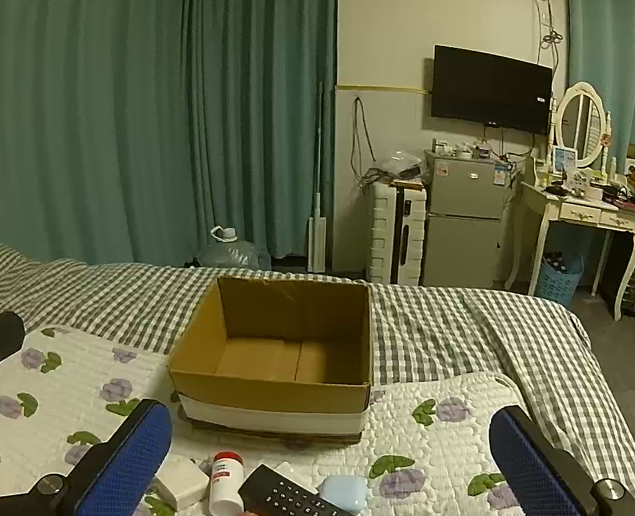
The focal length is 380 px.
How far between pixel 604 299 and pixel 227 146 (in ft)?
8.725

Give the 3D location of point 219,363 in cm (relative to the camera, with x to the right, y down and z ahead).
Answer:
(-14.3, 15.0, 52.6)

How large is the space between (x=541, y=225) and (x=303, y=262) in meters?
1.507

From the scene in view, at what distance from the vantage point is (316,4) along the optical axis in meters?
1.945

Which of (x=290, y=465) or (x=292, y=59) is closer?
(x=290, y=465)

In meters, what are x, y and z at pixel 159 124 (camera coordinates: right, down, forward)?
(-0.868, -0.747, 1.892)

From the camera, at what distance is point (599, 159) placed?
1832mm

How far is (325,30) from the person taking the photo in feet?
6.512

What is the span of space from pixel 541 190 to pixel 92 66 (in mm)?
2219

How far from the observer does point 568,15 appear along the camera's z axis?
1.646 meters

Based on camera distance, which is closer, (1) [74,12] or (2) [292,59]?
(1) [74,12]

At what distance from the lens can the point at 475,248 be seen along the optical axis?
1.916 metres

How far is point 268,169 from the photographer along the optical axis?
92.28 inches

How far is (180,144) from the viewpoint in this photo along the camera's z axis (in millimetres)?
2176

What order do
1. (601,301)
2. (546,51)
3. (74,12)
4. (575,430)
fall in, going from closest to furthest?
(575,430) → (74,12) → (546,51) → (601,301)

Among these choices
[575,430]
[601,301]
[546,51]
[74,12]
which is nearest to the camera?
[575,430]

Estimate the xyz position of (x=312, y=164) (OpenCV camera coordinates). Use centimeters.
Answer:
(-3.1, -57.8, 230.6)

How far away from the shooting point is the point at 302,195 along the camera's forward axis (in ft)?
7.824

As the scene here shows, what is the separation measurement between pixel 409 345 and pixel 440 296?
18.0 centimetres

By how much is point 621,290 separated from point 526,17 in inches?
68.75

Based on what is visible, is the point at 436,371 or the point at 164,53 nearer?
the point at 436,371

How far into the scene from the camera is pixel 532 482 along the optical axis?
2.85 inches

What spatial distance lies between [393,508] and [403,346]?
0.896ft
